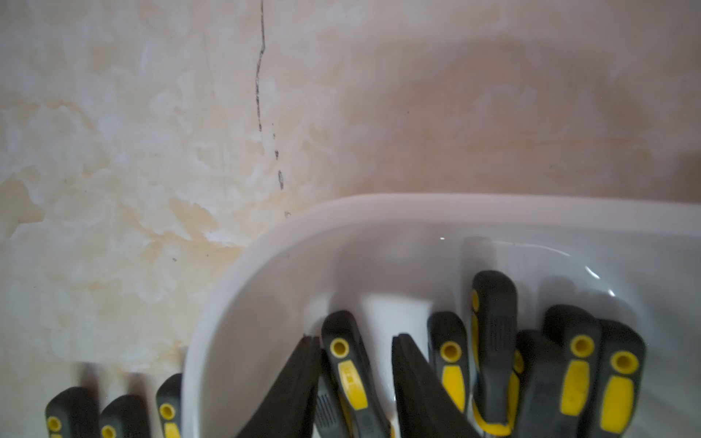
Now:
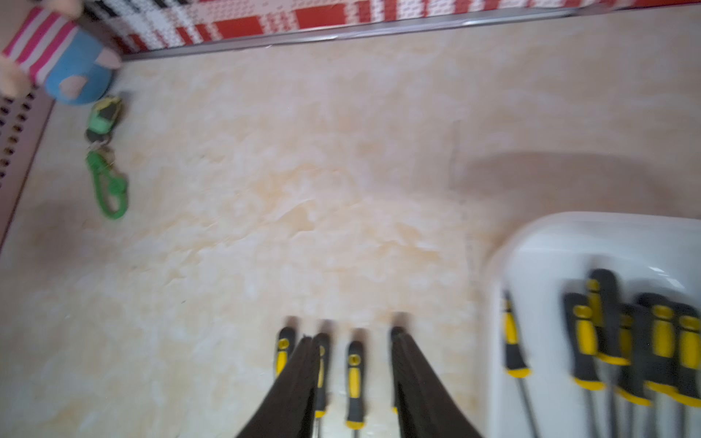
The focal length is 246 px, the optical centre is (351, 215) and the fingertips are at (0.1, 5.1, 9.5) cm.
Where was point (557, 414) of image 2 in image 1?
out of view
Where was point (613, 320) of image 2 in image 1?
[500, 360]
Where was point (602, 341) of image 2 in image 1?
[479, 397]
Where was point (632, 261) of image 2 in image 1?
[548, 251]
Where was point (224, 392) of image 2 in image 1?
out of view
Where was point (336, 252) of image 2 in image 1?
[84, 256]
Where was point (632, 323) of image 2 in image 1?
[523, 370]
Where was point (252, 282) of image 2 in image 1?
out of view
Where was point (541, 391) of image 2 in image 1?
out of view
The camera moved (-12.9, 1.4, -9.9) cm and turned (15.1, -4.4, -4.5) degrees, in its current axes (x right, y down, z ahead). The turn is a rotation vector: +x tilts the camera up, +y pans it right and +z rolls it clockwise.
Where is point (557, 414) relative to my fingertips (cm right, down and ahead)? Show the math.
Match in image 1: out of view, so can't triangulate
Depth by eye ≈ 18.4 cm
Right of the camera ≈ 15.4 cm
Down from the camera ≈ 13.9 cm
Offset = (right, down, depth) - fingertips = (15.4, 13.9, 18.4) - (0.1, 5.1, 9.5) = (15.3, 8.8, 8.9) cm
Is that point where the fingertips would close? no
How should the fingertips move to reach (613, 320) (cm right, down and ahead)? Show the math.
Match in image 1: (500, 360)
Lens distortion: small
Without the rotation = (500, 360) rotated by (-15.1, 4.4, 4.5) degrees = (551, 497)
Shift in y = 497 - 320 = 177 px
Pixels from centre = 497 - 215 = 282 px
Depth = (focal length · move down - pixels from centre · move ahead) / shift = (246 · 1.4 - 282 · (-9.9)) / 177 = (344.4 - (-2791.8)) / 177 = 3136.2 / 177 = 17.7 cm
Right of the camera ≈ 18.9 cm
Down from the camera ≈ 7.1 cm
Offset = (right, down, depth) - fingertips = (18.9, 7.1, 17.7) - (0.1, 5.1, 9.5) = (18.8, 2.0, 8.2) cm
Is that point where the fingertips would close? no
